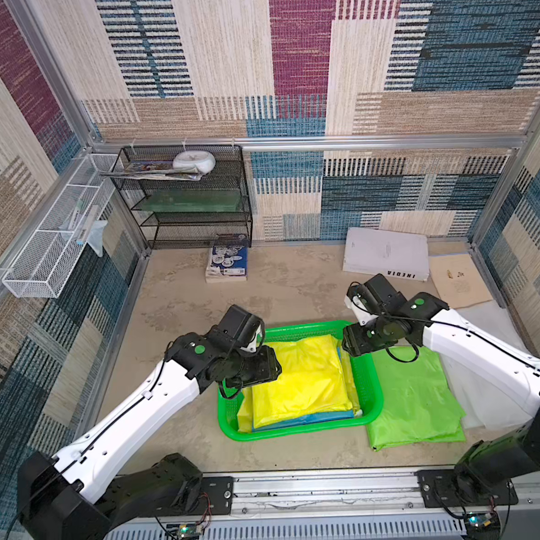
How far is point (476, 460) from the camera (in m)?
0.625
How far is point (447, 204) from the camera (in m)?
1.156
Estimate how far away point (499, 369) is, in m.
0.471
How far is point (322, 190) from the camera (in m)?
1.111
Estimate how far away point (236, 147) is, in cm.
93.9
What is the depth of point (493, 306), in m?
1.048
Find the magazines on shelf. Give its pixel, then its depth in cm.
(160, 169), 94.5 cm
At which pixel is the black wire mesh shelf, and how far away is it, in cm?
(194, 193), 108.5 cm
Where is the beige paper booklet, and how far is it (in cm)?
(456, 279), 111.3 cm
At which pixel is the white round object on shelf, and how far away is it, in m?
(204, 161), 0.902 m
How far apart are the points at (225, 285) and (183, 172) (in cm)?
41.5
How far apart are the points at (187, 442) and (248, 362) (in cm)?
34.2
